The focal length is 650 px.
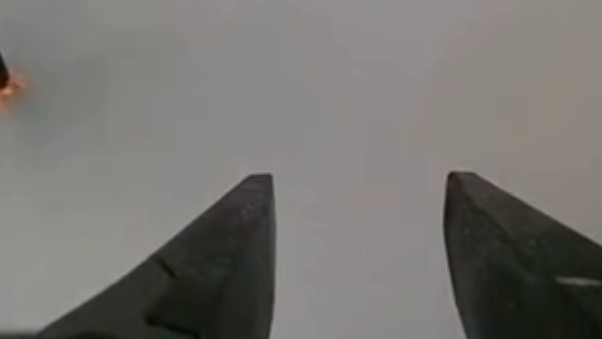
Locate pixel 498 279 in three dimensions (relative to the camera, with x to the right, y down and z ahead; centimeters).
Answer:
(2.5, 1.4, 8.5)

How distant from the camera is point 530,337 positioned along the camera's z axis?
7.8cm

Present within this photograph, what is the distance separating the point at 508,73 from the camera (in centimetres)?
27.0

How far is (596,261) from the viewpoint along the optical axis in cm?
7.3

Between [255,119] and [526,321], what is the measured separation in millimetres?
248

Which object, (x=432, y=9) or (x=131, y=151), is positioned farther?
(x=131, y=151)

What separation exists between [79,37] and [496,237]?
0.349m

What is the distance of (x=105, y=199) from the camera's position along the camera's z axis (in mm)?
345

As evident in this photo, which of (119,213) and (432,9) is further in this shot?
(119,213)

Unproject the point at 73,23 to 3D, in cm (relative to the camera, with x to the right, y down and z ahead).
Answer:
(-13.9, -8.9, 38.8)

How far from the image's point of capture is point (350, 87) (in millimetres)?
300

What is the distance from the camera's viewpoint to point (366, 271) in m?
0.276

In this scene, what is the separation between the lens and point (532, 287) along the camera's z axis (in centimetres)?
7.6

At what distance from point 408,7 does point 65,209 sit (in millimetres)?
210

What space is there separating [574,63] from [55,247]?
0.272m

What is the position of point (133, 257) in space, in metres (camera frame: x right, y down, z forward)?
(-0.083, 0.043, 0.328)

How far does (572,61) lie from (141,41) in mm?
226

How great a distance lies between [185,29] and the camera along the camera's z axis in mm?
350

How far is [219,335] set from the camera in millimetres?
63

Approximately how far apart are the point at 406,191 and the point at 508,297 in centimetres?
19.5
